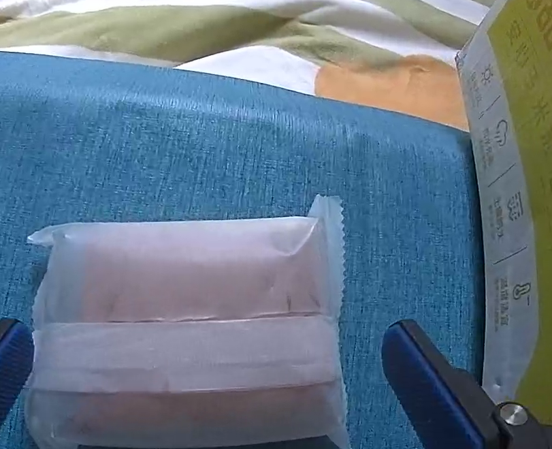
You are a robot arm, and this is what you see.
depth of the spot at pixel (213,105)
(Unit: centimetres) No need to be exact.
16 centimetres
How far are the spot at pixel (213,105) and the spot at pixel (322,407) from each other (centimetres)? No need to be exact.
12 centimetres
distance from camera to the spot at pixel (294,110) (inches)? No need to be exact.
7 inches
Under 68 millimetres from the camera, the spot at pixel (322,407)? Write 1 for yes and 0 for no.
0
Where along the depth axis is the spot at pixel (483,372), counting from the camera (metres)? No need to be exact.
0.14 metres
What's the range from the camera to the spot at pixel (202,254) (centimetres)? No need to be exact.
11 centimetres
